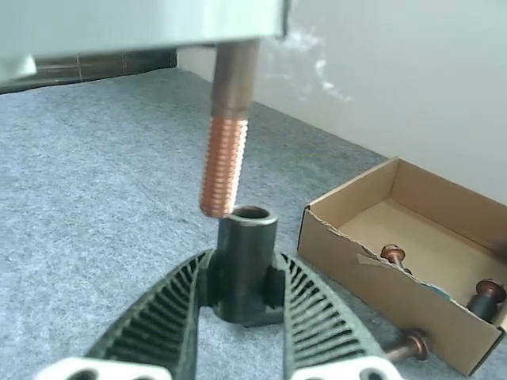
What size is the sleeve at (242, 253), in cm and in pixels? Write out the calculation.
Actual size ~ 3.8 cm
Edge pixels: (242, 206), (242, 325)
Size in the image = 325 - 206 = 119 px
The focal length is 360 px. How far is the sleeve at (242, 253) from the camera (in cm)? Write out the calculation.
Distance = focal length * actual size / size in the image = 360 * 3.8 / 119 = 11.5 cm
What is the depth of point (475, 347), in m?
0.22
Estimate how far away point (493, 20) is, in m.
0.36
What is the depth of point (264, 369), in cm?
22.4
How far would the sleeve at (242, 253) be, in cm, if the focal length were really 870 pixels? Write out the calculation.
Distance = focal length * actual size / size in the image = 870 * 3.8 / 119 = 27.8 cm
